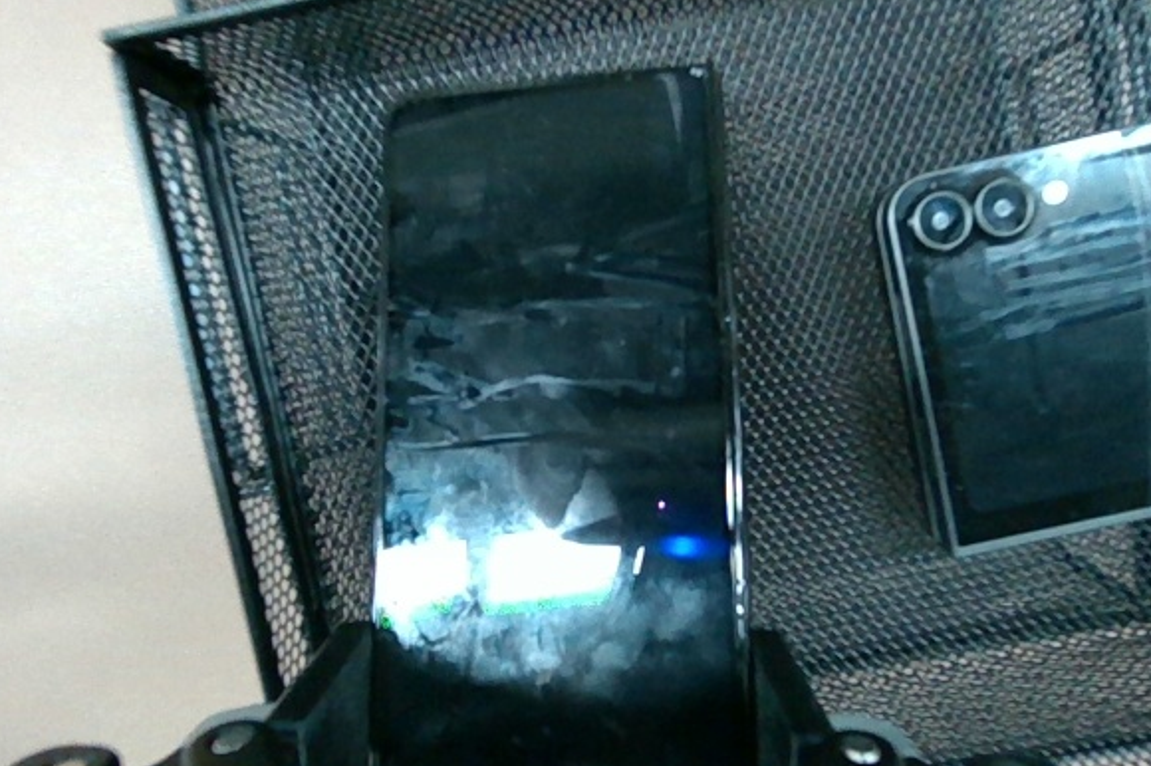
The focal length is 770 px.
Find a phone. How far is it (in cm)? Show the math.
Pixel: (1070, 304)
Opposite edges: (1045, 148), (1117, 522)
Size in pixels = √((1117 − 1045)² + (522 − 148)²) = 381 px
Physical size ≈ 8.2 cm
Distance from the camera = focal length × physical size / size in pixels = 770 × 8.2 / 381 = 16.6 cm
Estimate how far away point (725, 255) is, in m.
0.157
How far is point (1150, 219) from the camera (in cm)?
16.1
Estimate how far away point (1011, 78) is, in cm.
21.9
